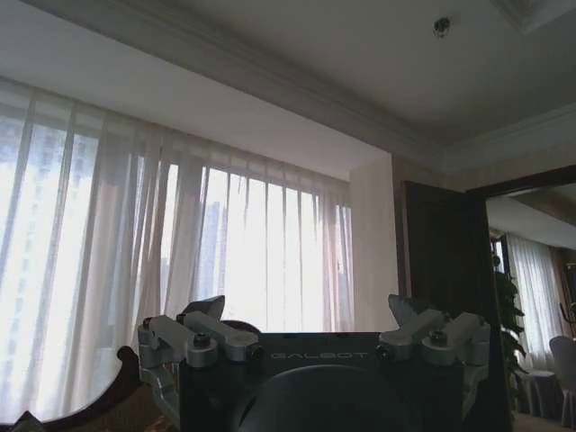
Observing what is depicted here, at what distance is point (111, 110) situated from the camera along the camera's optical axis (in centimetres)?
226.4

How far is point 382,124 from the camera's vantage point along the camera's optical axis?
2472 mm

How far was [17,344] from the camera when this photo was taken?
1.799m

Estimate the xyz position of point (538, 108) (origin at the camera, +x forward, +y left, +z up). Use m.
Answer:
(2.368, -1.672, 0.754)

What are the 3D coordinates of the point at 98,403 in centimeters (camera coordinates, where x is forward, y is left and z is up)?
(146.0, 79.5, -76.2)

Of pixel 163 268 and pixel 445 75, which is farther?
pixel 163 268

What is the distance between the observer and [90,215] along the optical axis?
2.103m

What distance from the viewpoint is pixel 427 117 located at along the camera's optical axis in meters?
2.531

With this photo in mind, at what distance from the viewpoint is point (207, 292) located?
8.049ft

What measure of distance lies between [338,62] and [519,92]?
3.942ft

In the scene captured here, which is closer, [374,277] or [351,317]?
[374,277]

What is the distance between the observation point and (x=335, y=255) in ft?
10.826

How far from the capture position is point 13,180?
6.235 ft

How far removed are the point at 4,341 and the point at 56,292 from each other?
30.7cm

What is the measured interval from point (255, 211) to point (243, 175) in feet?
0.997

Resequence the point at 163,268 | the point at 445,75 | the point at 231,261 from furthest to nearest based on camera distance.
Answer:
the point at 231,261 → the point at 163,268 → the point at 445,75

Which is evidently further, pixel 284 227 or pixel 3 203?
pixel 284 227

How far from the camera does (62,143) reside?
207.5 centimetres

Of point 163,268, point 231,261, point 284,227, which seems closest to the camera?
point 163,268

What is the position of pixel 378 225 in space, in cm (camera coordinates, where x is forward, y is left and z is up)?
(254.8, -63.5, -3.6)

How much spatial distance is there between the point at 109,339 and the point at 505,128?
305.4cm

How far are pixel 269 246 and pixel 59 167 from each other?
4.992 feet

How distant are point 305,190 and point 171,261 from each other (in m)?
1.376
